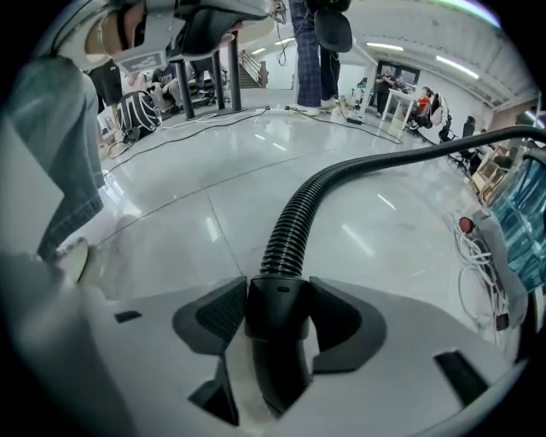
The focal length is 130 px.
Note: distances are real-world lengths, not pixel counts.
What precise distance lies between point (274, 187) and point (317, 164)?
5.88 inches

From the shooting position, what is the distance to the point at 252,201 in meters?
0.219

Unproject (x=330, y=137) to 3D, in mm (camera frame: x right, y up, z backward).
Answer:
(238, 311, -465)

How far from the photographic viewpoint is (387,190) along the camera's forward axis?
0.248 metres

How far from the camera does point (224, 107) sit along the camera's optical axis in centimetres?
113.6

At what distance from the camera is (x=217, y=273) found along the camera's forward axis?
0.461 feet

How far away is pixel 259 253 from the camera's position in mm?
160

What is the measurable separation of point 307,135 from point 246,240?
0.484 meters

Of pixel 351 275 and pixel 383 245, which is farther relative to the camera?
pixel 383 245

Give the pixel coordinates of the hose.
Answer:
(294, 221)

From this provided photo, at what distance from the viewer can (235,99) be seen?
838 mm

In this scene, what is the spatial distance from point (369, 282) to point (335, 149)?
398mm

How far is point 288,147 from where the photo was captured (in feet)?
1.223

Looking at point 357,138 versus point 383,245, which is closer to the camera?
point 383,245

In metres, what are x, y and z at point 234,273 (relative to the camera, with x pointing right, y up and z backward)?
(-0.047, -0.073, -0.142)

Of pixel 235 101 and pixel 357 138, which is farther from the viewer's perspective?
pixel 235 101

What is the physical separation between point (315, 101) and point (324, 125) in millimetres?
271

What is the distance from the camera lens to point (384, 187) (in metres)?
0.256
